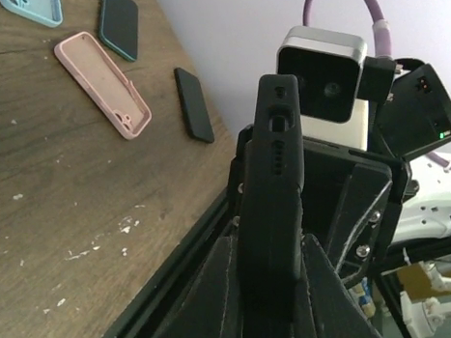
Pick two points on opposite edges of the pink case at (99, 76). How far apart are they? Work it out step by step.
Actual size ~ 15.5 cm
Edge pixels: (67, 38), (143, 128)
Apparent size = sqrt((143 - 67)**2 + (128 - 38)**2) = 118 px
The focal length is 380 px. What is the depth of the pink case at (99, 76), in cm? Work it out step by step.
Depth = focal length * actual size / apparent size = 380 * 15.5 / 118 = 49.9 cm
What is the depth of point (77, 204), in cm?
40.3
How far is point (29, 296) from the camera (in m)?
0.321
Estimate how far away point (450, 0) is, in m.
0.677
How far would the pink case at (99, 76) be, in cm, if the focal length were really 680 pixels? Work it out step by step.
Depth = focal length * actual size / apparent size = 680 * 15.5 / 118 = 89.3 cm
